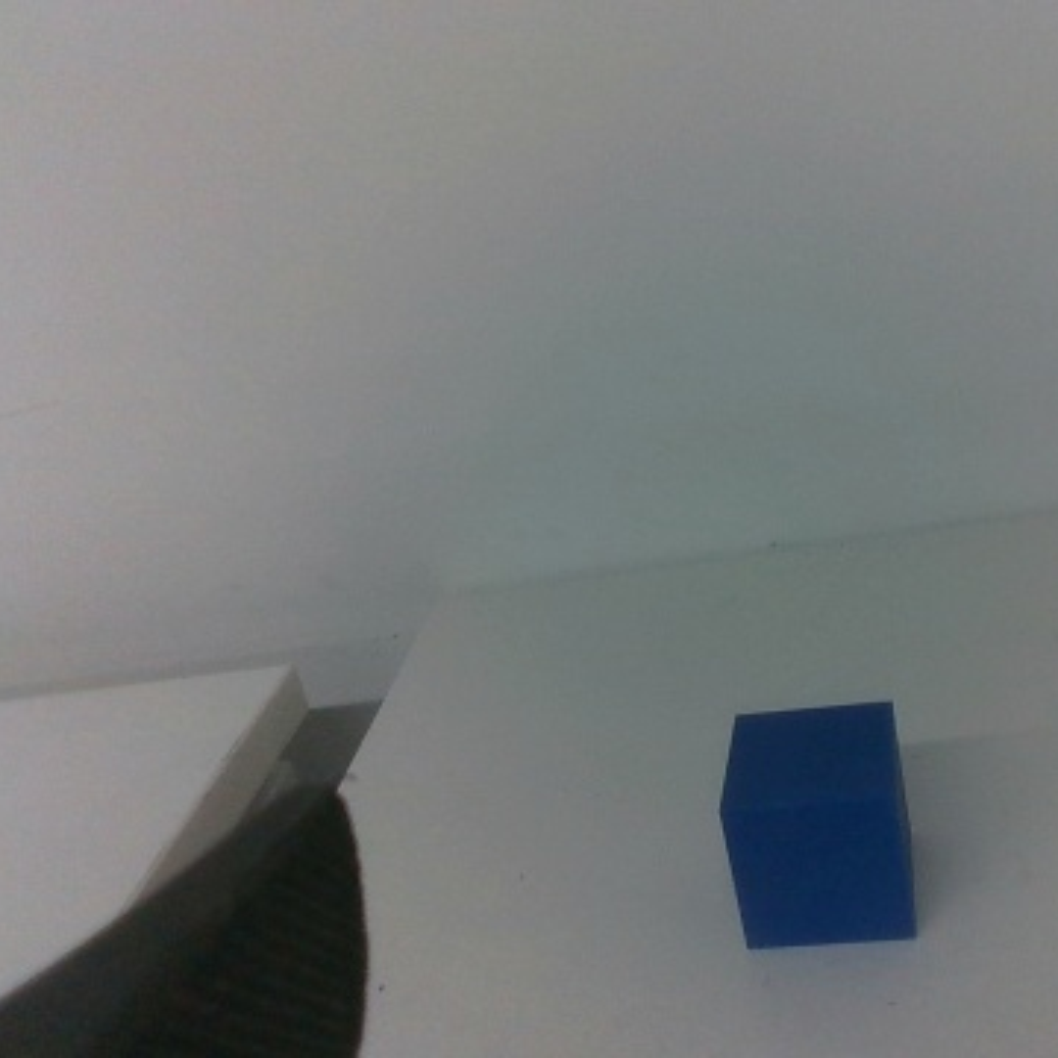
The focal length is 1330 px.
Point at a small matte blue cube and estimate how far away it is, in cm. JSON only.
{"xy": [821, 824], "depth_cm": 37.2}
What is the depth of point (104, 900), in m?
0.472
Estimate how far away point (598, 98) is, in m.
0.560
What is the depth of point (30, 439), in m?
0.642
